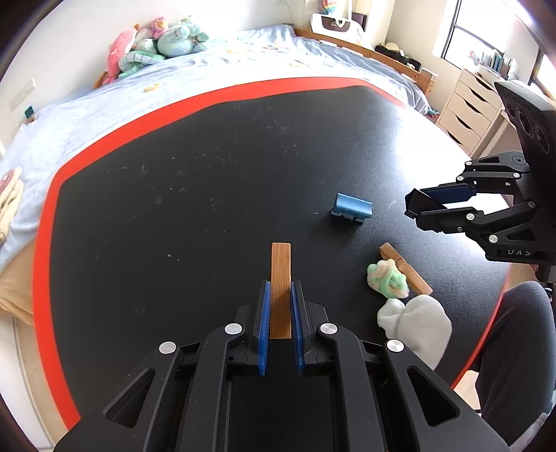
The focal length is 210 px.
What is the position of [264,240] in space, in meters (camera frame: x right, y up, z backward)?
(-0.012, -0.003, -0.168)

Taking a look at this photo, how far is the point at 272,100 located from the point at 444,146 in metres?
0.319

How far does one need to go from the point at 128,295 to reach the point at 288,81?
433mm

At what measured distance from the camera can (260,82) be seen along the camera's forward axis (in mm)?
333

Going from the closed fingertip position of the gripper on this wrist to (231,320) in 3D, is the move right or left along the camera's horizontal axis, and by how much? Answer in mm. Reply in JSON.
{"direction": "left", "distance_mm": 33}

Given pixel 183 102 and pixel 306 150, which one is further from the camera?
pixel 183 102

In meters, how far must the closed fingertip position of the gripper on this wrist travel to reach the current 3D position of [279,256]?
0.022

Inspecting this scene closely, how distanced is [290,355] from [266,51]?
3.614 ft

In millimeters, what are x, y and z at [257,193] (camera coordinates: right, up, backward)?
(-21, 38, -190)

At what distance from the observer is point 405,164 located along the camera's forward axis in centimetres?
23.5

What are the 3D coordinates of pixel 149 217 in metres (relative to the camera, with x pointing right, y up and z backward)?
(-0.120, 0.017, -0.171)

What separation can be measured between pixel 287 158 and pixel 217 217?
0.100m

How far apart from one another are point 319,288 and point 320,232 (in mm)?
47

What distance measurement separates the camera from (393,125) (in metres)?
0.288

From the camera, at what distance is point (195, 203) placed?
181 millimetres

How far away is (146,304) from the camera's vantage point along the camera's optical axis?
0.133 meters

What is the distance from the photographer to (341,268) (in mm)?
160

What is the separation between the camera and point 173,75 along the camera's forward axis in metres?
0.539

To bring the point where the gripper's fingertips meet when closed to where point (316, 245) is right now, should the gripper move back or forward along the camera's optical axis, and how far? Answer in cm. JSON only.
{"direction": "forward", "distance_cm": 3.8}

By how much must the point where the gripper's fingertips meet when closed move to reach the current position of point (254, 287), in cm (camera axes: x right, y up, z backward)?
(-1.8, -0.2, -1.8)

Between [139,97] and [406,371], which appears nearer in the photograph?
[406,371]

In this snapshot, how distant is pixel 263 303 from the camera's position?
96 millimetres

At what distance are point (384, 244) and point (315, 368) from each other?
0.434 ft

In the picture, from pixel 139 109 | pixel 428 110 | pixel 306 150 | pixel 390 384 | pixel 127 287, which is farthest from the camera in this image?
pixel 428 110

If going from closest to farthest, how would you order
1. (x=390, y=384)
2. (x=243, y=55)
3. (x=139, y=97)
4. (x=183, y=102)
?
1. (x=390, y=384)
2. (x=183, y=102)
3. (x=139, y=97)
4. (x=243, y=55)

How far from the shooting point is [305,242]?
0.554 feet

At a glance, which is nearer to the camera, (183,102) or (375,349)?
(375,349)
